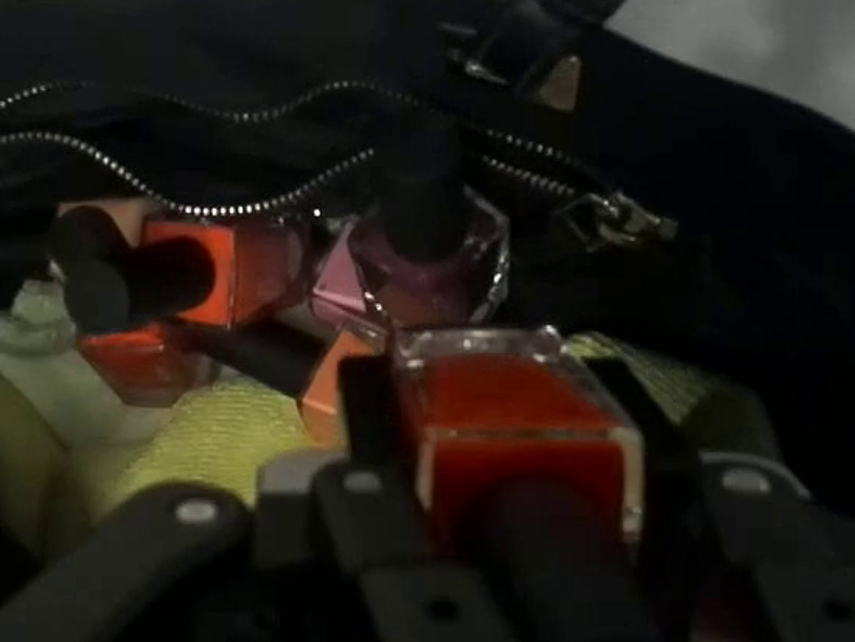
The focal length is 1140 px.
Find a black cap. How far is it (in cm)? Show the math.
Position in the image: (132, 286)
Opposite edges: (132, 249), (149, 323)
Span in pixels = sqrt((149 - 132)^2 + (323 - 249)^2) = 76 px
Actual span: about 1.7 cm
Distance from the camera = focal length * actual span / span in pixels = 1140 * 1.7 / 76 = 25.5 cm
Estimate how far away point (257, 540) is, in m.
0.124
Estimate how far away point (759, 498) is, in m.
0.124
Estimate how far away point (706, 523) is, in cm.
12.2
